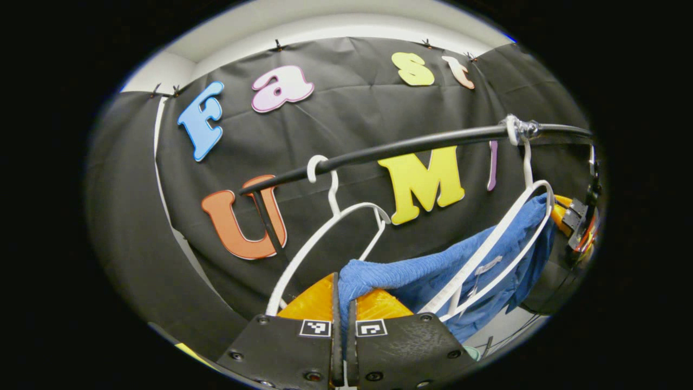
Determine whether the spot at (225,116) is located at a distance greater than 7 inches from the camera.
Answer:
Yes
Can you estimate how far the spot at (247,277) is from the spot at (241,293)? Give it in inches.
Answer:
5.2
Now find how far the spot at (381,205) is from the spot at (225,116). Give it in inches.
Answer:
24.4
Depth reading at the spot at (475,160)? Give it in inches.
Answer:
21.8
